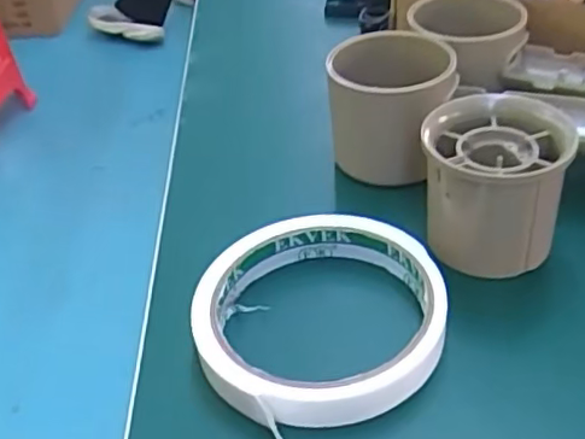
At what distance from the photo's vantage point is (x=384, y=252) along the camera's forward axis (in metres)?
0.292

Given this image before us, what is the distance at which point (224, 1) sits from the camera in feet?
1.849

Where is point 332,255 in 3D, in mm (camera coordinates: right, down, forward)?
(17, 15, 304)

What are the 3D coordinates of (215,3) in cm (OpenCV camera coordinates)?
(-6.0, -16.8, 56.2)

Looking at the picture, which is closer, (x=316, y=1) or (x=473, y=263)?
(x=473, y=263)

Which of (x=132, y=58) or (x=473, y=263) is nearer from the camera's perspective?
(x=473, y=263)

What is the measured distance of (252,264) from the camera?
29.4 cm

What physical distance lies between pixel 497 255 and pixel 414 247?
0.036 m

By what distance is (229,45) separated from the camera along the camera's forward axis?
0.484 m

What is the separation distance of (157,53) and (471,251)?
1.702 metres

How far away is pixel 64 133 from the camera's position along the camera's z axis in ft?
5.536

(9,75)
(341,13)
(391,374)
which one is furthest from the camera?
(9,75)

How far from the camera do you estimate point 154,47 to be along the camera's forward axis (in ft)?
6.147

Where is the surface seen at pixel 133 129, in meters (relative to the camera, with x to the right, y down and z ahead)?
(-0.372, -0.210, 1.702)

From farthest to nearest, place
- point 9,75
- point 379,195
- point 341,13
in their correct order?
point 9,75 > point 341,13 > point 379,195

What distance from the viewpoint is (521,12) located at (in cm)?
34.8

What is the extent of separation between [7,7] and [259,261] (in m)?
1.799

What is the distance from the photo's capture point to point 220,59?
0.468 m

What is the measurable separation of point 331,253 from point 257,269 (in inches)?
1.24

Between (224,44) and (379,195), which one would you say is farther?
(224,44)

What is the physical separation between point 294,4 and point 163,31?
1388 millimetres

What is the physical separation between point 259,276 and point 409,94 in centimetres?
9.9

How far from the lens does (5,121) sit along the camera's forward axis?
169.6 cm
